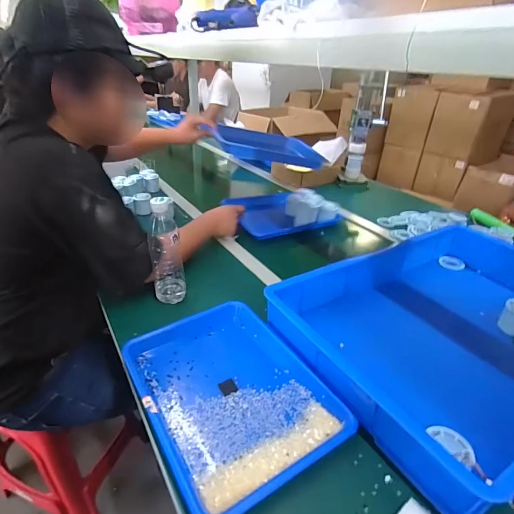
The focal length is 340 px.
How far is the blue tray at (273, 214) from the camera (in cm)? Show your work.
Edges: (221, 202), (340, 218)
Real size: about 39.3 cm
Size in the image = sqrt((340 - 221)^2 + (218 - 202)^2) = 120 px
Distance = focal length * real size / size in the image = 340 * 39.3 / 120 = 111.3 cm
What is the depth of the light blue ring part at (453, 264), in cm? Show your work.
Edges: (437, 260), (465, 267)
Real size: about 7.3 cm
Size in the image = sqrt((465 - 437)^2 + (267 - 260)^2) = 29 px
Distance = focal length * real size / size in the image = 340 * 7.3 / 29 = 85.6 cm
